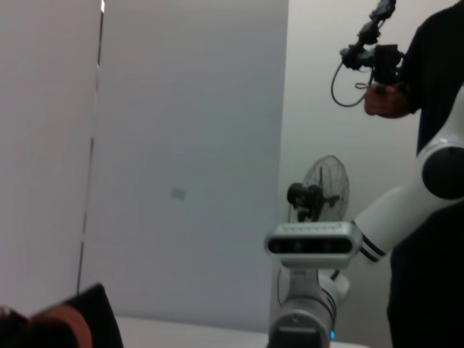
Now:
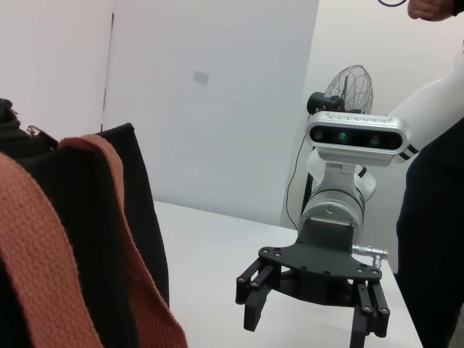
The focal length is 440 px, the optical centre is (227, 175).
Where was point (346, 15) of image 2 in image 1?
[314, 111]
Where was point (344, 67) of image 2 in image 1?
[318, 158]
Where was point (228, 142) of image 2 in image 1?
[210, 249]
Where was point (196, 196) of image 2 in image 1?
[181, 307]
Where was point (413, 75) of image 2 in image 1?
[384, 161]
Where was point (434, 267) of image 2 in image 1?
out of view
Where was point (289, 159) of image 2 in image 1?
[271, 261]
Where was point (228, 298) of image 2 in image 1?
out of view
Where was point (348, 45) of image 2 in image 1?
[318, 137]
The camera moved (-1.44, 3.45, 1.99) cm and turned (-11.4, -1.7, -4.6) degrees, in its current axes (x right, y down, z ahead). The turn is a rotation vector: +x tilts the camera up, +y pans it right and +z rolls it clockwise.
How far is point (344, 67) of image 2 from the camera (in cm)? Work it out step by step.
In image 1: (318, 158)
Lens distortion: small
Without the rotation = (318, 158) rotated by (11.4, 1.7, 4.6) degrees = (339, 76)
Disparity in y = 76 - 67 = 9 px, too small to triangulate
Estimated depth ~ 203.5 cm
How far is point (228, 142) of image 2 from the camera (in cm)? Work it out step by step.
In image 1: (210, 249)
Lens distortion: small
Without the rotation = (210, 249) rotated by (11.4, 1.7, 4.6) degrees = (221, 160)
Disparity in y = 160 - 142 = 18 px
Pixels from centre = 160 - 175 = -15 px
Depth = (focal length * move down - pixels from centre * move ahead) / disparity = (440 * 3.45 - (-15) * 1.99) / 18 = (1518 - (-29.85)) / 18 = 1547.85 / 18 = 86.0 cm
